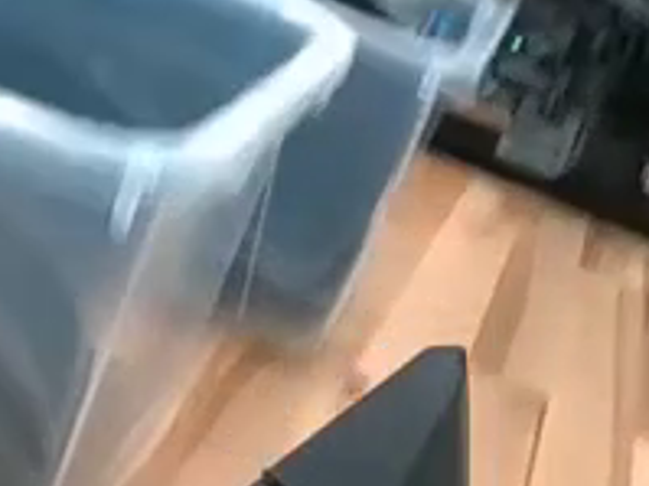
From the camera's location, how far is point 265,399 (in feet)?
1.205

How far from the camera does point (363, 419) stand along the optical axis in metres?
0.089

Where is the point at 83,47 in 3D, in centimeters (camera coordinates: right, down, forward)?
(-9.0, -7.6, 43.5)

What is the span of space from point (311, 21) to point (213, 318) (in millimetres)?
112

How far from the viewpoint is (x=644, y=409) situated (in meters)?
0.417

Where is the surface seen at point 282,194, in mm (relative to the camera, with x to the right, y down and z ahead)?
(-15, -20, 439)

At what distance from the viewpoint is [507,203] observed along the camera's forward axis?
0.555 meters

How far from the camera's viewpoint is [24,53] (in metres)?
0.448

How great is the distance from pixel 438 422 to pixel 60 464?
8.18 inches

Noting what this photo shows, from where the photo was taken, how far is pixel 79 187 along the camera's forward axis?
0.230m

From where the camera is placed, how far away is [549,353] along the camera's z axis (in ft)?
1.431

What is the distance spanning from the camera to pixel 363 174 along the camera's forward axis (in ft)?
1.408

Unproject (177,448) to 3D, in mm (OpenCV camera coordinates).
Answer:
(-42, 62, 338)

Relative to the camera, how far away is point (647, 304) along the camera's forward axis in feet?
1.643
